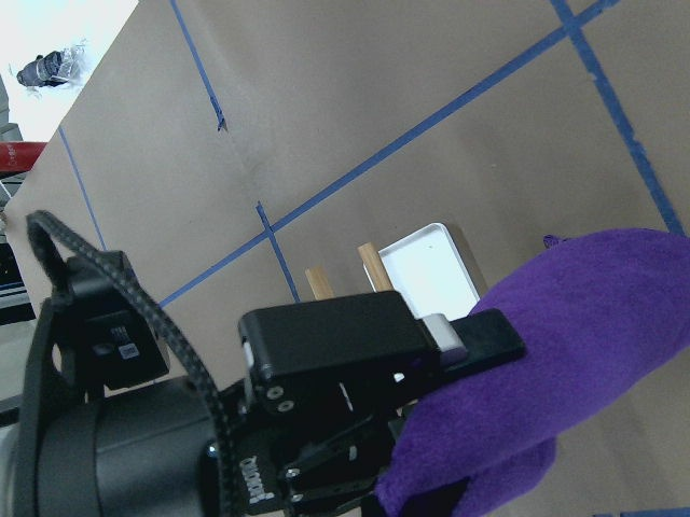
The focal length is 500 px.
Is the spot at pixel <662, 499> farther from the camera than the spot at pixel <281, 396>? True or false?

True

What depth does the camera see the spot at pixel <203, 148> at in meters?

0.698 m

Which is farther out, the spot at pixel <673, 86> or the spot at pixel <59, 469>?

The spot at pixel <673, 86>

Report the point-to-point distance between the spot at pixel <502, 214> and the spot at pixel <673, 86>. (in meters)

0.160 m

Could you estimate how far the spot at pixel <502, 214> is from the camera in meters?

0.459 m

If I'm looking through this camera, how far away is the spot at pixel <657, 51> in meters?

0.368 m

Let me check the distance from the spot at pixel <657, 51> to the spot at pixel <203, 148>. (in meters)

0.542 m

